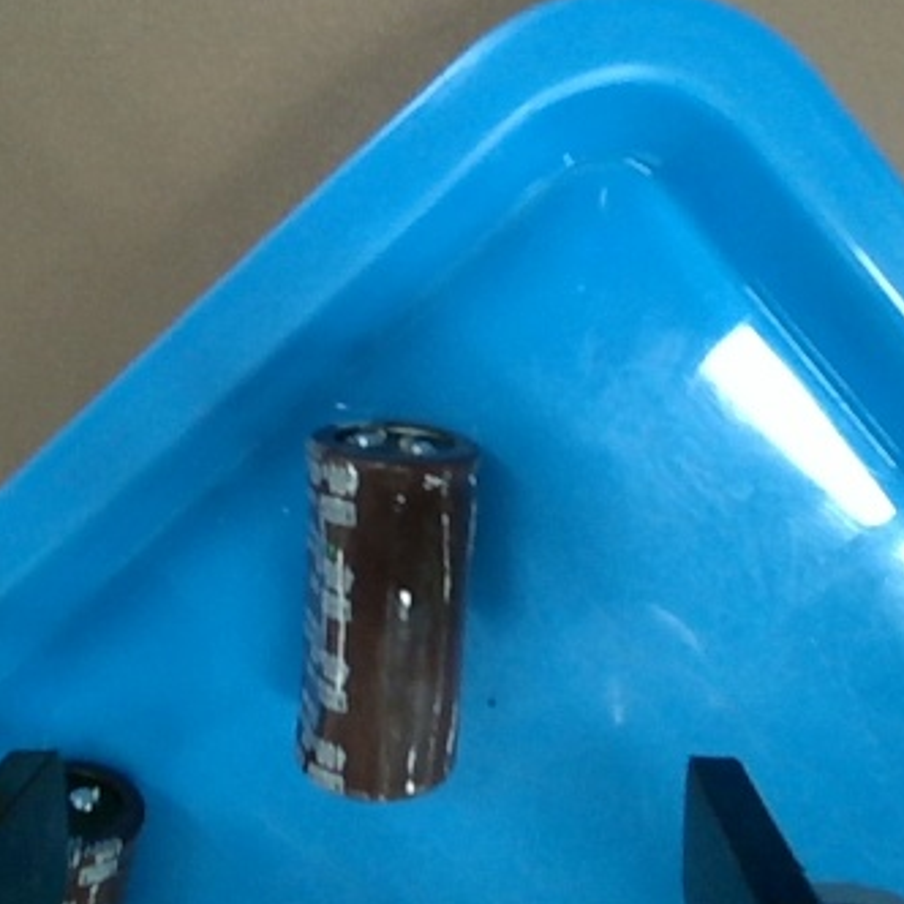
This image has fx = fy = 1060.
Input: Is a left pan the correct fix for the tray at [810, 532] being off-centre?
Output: no
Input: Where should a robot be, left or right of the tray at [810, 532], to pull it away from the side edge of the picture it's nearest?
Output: left
